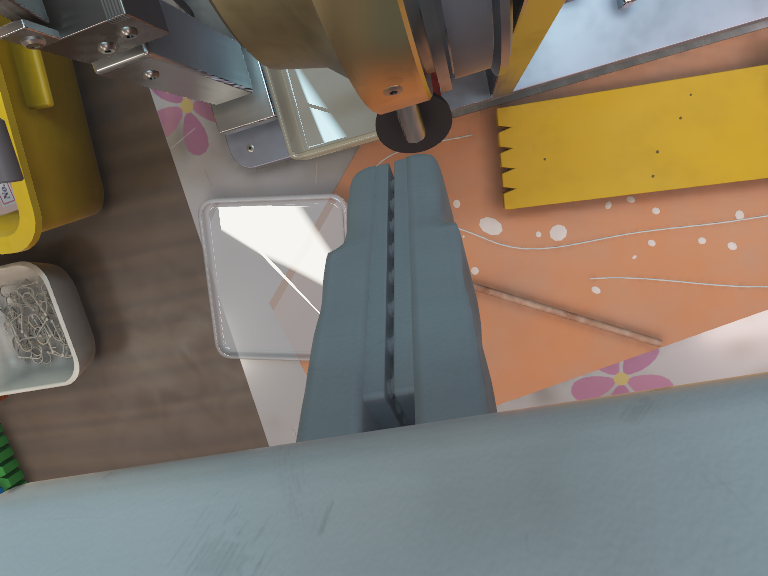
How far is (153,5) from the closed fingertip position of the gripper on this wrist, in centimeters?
10.1

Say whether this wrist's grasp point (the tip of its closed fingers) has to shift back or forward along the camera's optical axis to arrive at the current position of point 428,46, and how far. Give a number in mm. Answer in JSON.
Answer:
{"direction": "back", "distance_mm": 26}

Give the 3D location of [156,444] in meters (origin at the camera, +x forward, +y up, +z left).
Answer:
(0.339, -0.111, 0.162)

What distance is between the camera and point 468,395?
65 millimetres

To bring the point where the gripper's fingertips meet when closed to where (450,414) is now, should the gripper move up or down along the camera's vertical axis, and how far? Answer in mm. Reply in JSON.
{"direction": "down", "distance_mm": 54}

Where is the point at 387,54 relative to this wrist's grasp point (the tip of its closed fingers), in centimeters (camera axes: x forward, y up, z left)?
(-3.4, 1.5, 0.5)

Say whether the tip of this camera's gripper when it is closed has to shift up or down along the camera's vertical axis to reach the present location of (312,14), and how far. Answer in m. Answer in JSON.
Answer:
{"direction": "up", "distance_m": 0.024}

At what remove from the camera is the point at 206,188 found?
0.941ft

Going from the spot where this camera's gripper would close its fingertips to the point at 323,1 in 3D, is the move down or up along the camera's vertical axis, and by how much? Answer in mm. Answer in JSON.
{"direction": "up", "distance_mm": 20}

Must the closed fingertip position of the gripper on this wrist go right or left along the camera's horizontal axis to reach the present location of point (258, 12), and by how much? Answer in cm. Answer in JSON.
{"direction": "left", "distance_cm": 3.5}

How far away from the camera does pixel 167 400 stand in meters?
0.329

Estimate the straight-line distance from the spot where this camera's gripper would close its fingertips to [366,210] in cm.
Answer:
4.1

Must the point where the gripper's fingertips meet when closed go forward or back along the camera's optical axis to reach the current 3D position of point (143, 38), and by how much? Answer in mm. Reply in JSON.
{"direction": "forward", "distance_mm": 21}

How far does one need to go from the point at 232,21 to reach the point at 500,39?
0.213 ft

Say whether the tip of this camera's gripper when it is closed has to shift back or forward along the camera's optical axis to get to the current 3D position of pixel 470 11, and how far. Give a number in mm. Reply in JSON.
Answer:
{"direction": "back", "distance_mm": 38}

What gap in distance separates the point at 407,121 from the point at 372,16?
7.0 centimetres

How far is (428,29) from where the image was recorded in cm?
10.3

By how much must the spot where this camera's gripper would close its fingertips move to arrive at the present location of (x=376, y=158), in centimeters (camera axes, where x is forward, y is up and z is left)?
(12.3, 3.4, 1.0)

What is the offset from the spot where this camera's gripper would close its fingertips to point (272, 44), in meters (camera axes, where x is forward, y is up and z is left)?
(-0.017, 0.026, 0.034)

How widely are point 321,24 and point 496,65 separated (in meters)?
0.049
